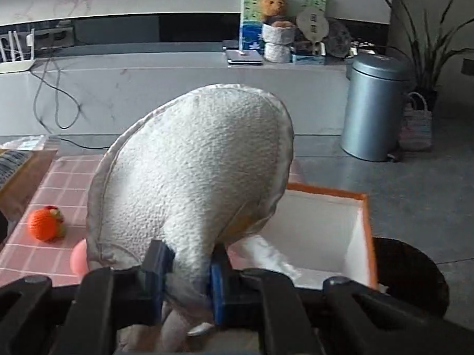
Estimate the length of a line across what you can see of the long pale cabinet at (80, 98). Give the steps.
Real span ≈ 35.5 cm
Endpoints: (79, 56), (81, 137)
Span in pixels = √((81 − 79)² + (137 − 56)²) = 81 px
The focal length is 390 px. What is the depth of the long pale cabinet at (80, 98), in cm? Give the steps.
Distance = focal length × real span ÷ span in pixels = 390 × 35.5 ÷ 81 = 170.9 cm
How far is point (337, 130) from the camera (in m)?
1.63
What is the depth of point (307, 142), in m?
1.58
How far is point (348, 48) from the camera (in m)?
1.60
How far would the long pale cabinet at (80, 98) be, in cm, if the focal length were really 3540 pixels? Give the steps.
Distance = focal length × real span ÷ span in pixels = 3540 × 35.5 ÷ 81 = 1551.5 cm
